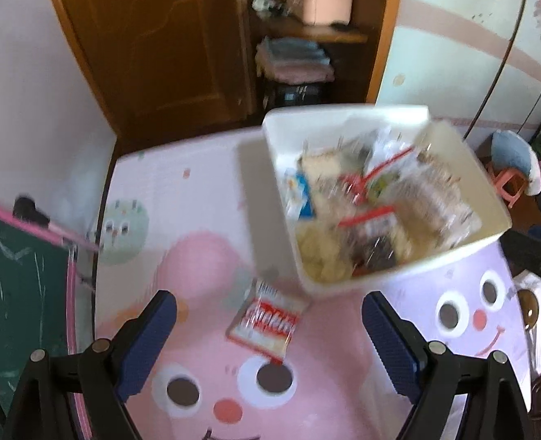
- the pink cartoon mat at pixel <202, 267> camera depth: 315mm.
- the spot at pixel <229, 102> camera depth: 1315mm.
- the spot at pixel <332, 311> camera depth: 282mm.
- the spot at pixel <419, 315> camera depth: 270mm.
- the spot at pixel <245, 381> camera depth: 245mm.
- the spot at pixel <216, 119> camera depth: 1391mm.
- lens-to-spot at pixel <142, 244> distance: 334mm.
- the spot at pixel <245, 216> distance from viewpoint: 350mm.
